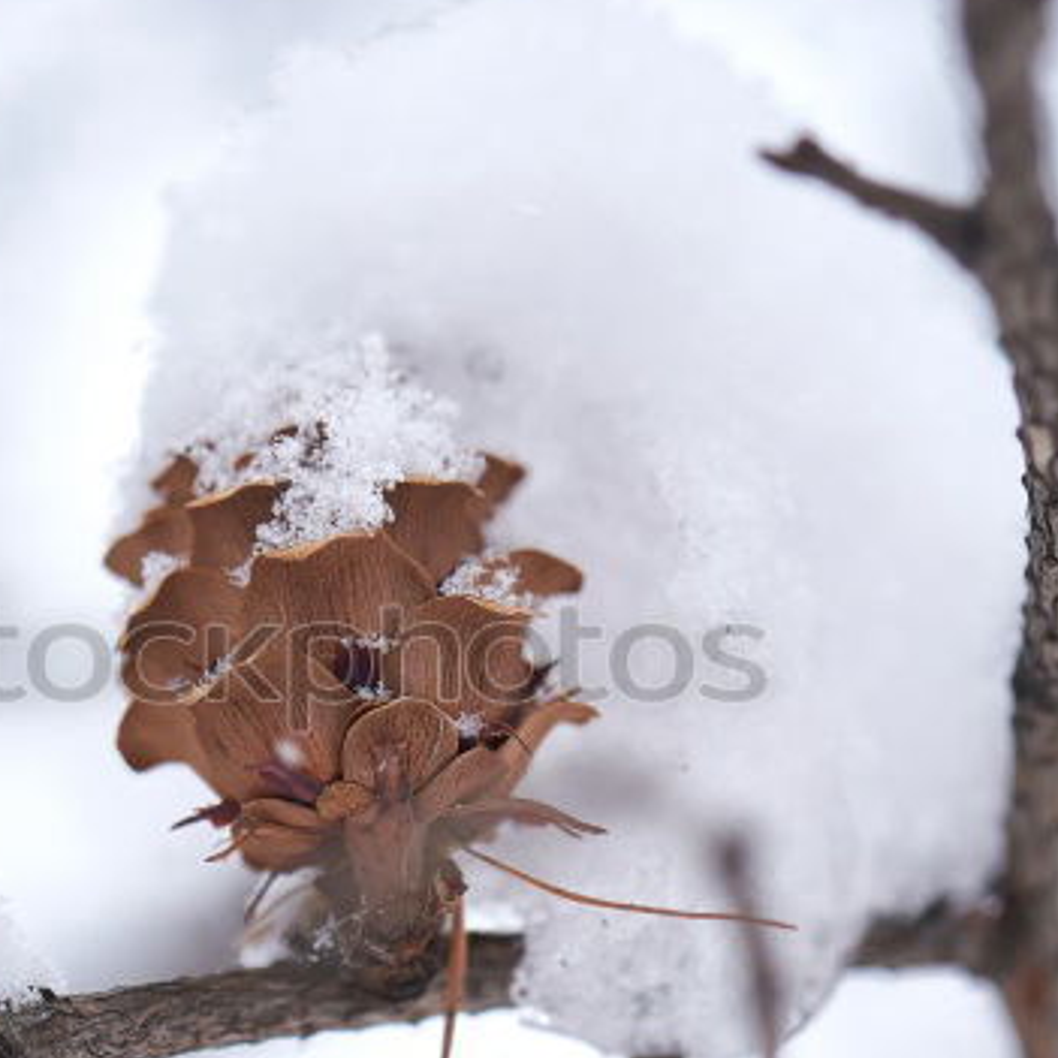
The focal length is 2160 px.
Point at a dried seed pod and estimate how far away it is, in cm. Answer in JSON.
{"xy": [345, 691], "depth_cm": 12.3}
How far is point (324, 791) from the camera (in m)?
0.13
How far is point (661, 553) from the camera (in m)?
0.13
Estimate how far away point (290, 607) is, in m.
0.12
